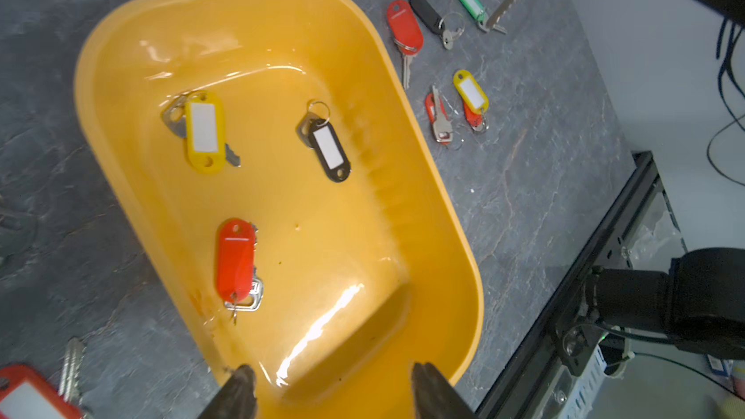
To shift the view from the yellow-tagged key near (471, 92) toward the black-tagged key near (324, 140), should the camera pan right or left? -> left
If the image is revealed gradually from the bottom up, which of the red-tagged key near (235, 248) or the yellow-tagged key near (471, 92) appears first? -> the red-tagged key
If a laser pointer held at the yellow-tagged key near (471, 92) put its dot on the black-tagged key near (324, 140), in which direction across the image was it shining, left or right? -> left
With y measured upward from the image's bottom edge, is the y of the red-tagged key near (235, 248) less than the y of the black-tagged key near (324, 140)? -> yes
Applying a synthetic depth-of-field filter focused right near the lens, which would lose more detail, the yellow-tagged key near (471, 92) or the red-tagged key near (235, 248)? -> the yellow-tagged key
